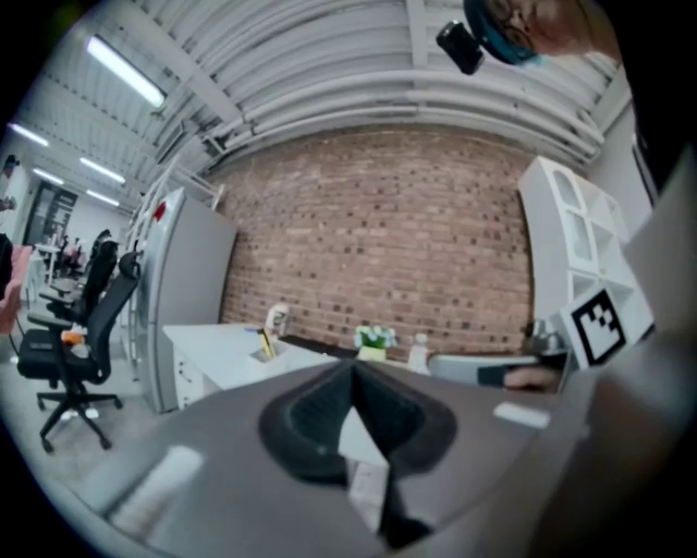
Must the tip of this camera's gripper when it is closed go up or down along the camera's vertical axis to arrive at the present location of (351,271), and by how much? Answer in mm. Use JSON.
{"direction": "up", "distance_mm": 98}

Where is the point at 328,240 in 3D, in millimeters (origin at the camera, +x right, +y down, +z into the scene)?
(-133, -246, 997)

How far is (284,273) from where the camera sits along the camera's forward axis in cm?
104.2

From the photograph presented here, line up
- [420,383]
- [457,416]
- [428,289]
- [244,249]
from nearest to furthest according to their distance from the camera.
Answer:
1. [457,416]
2. [420,383]
3. [428,289]
4. [244,249]

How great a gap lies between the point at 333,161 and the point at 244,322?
1389 mm

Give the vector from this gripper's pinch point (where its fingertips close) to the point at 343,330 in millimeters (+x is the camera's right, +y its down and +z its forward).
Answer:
(-42, 231, 777)

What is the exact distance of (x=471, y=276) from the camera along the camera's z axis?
76.1 centimetres

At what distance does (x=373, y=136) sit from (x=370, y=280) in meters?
1.166

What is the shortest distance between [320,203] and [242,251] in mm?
746

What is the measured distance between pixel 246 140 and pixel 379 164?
143.2cm

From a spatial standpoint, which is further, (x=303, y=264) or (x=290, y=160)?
(x=290, y=160)

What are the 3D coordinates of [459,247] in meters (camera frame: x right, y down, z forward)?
(0.602, -0.176, 0.799)

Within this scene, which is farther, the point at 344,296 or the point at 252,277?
the point at 252,277

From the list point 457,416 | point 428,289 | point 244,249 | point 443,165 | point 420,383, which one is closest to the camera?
point 457,416

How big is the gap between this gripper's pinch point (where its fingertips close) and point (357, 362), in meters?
0.006

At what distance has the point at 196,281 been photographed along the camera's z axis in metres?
0.875

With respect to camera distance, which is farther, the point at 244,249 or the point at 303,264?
the point at 244,249

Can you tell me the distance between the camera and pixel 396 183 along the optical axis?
3.103 feet

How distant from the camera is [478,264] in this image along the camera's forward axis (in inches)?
29.88

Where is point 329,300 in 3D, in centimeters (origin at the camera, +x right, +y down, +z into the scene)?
(-11.7, 11.9, 93.5)

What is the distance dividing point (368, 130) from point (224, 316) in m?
1.951

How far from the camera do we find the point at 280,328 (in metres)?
0.851

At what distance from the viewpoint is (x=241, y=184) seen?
136.5 cm

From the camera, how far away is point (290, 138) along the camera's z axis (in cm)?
131.4

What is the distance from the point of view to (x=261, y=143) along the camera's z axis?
4.744 feet

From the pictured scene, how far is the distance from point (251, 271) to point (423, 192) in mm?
1310

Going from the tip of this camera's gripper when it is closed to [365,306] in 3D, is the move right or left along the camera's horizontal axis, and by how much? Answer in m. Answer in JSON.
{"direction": "right", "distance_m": 0.077}
